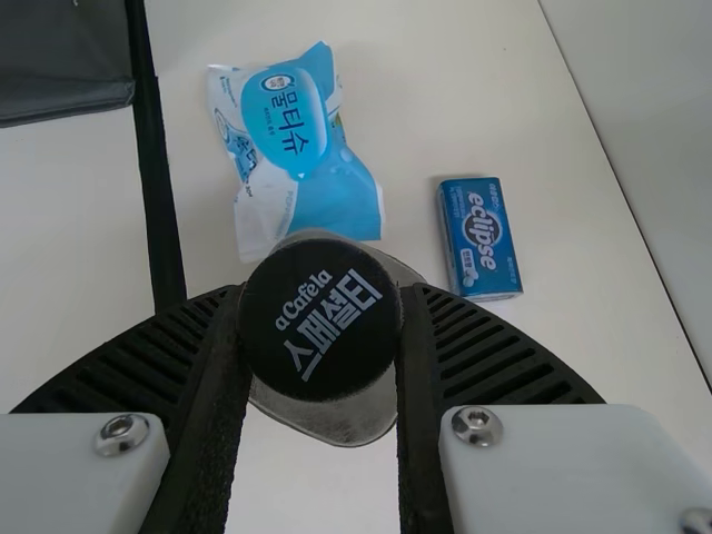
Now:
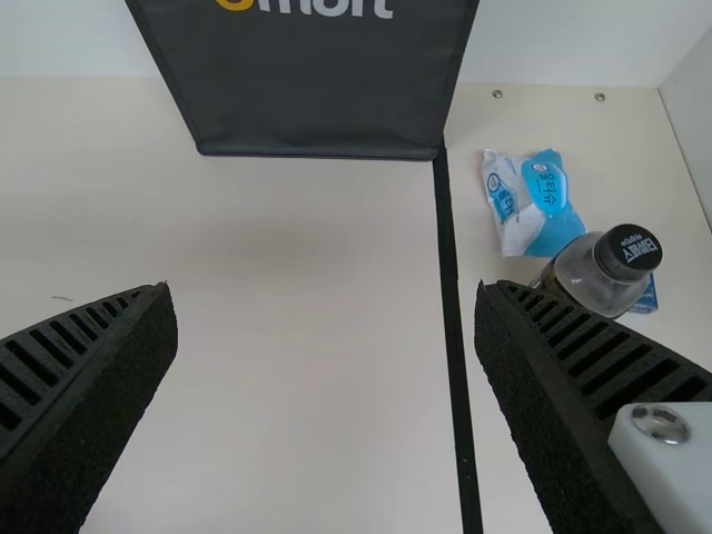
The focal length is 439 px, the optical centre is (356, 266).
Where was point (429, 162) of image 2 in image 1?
[128, 108]
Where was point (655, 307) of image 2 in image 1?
[519, 291]
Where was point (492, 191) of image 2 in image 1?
[226, 141]
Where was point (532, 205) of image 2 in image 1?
[264, 160]
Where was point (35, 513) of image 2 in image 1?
on the gripper
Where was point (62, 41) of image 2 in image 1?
out of view
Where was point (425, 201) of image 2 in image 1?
[123, 181]
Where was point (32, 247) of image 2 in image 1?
out of view
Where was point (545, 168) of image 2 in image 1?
[287, 82]
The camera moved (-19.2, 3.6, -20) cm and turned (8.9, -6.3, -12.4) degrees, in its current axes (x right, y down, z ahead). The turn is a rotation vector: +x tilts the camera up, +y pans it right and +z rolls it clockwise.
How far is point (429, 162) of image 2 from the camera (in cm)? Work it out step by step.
Match in image 1: (128, 108)
Lens distortion: small
With the camera's turn undone = (128, 108) rotated by (-8.9, 6.3, 12.4) degrees = (223, 151)
Parallax in x = 223 − 429 = -206 px
Pixels from centre = 223 − 356 = -133 px
Depth = (focal length × move right − pixels from centre × move ahead) / parallax = (439 × (-19.2) − (-133) × (-20)) / (-206) = (-8428.8 − 2660) / (-206) = -11088.8 / (-206) = 53.8 cm
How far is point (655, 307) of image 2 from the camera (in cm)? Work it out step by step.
Match in image 1: (519, 291)
Lens distortion: small
With the camera's turn undone = (519, 291) rotated by (-8.9, 6.3, 12.4) degrees = (564, 406)
Parallax in y = 406 − 307 = 99 px
Pixels from centre = 406 − 266 = 140 px
Depth = (focal length × move down − pixels from centre × move ahead) / parallax = (439 × 3.6 − 140 × (-20)) / 99 = (1580.4 − (-2800)) / 99 = 4380.4 / 99 = 44.2 cm
